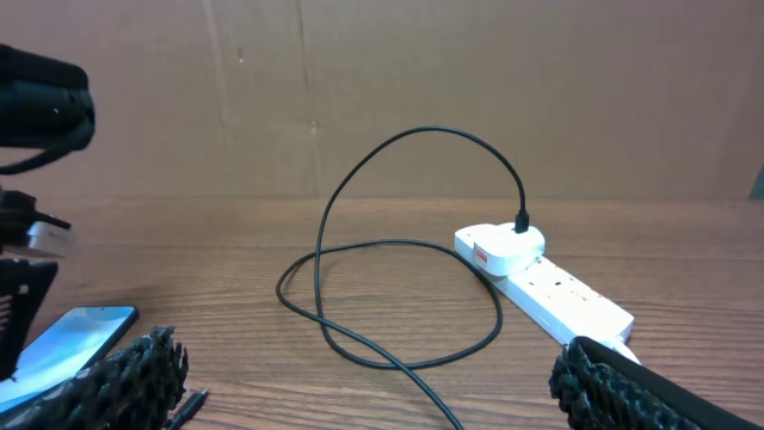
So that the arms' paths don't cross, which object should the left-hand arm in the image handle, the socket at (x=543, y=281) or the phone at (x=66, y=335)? the phone
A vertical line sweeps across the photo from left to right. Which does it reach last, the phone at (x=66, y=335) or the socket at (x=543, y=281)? the socket
